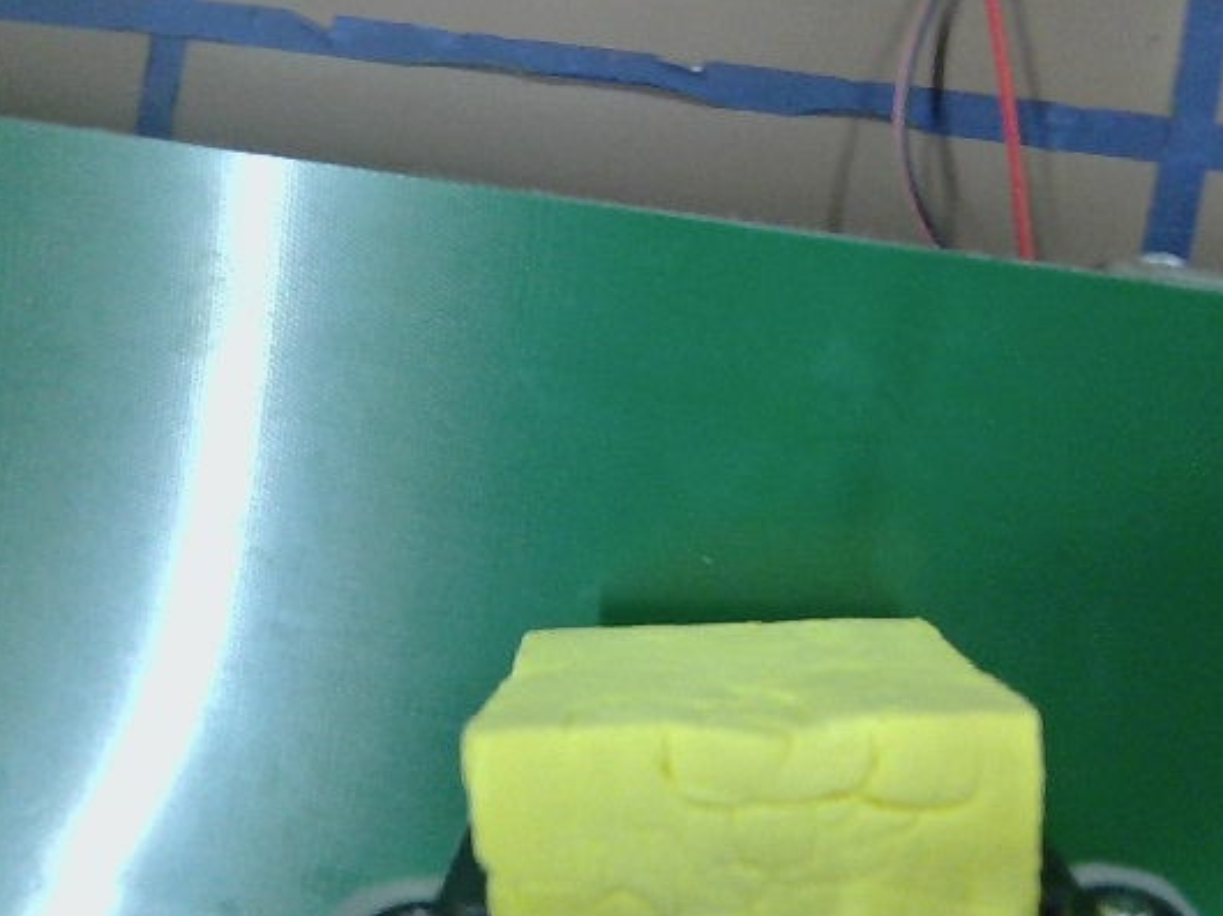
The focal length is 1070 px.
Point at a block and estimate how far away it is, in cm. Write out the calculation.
Pixel: (806, 794)
Edges: (469, 796), (1041, 796)
Size in the image = 1041 - 469 = 572 px
True size ≈ 6.2 cm
Depth = focal length × true size / size in the image = 1070 × 6.2 / 572 = 11.6 cm
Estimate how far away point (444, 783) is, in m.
0.180
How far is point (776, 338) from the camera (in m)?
0.171
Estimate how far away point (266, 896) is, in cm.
18.4
